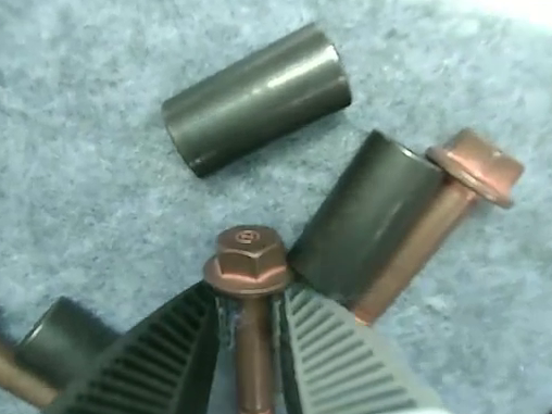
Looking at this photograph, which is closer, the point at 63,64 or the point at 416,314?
the point at 63,64

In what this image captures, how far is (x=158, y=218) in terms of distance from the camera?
0.360 feet

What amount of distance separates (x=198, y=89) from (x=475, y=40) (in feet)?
0.193

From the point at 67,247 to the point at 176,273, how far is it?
25 mm

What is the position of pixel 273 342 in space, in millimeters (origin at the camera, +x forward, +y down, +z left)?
(113, 31, 1)

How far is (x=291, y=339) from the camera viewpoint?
99mm

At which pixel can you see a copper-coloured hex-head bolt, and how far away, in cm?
(248, 262), 10.2 cm

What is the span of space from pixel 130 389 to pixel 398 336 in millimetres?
67

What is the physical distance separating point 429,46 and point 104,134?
0.071 metres

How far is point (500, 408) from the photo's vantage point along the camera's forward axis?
13.3 centimetres

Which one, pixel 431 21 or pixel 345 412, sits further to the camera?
pixel 431 21

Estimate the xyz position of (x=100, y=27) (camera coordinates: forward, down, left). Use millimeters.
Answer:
(98, -36, 35)

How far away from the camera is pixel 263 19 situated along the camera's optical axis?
0.100 m

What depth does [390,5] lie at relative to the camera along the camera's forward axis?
0.102 meters

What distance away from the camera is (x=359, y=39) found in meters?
0.103

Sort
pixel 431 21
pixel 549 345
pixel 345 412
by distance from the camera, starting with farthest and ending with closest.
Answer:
pixel 549 345 > pixel 431 21 > pixel 345 412

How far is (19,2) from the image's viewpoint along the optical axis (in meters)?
0.095

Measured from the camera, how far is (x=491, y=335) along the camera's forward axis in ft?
0.414
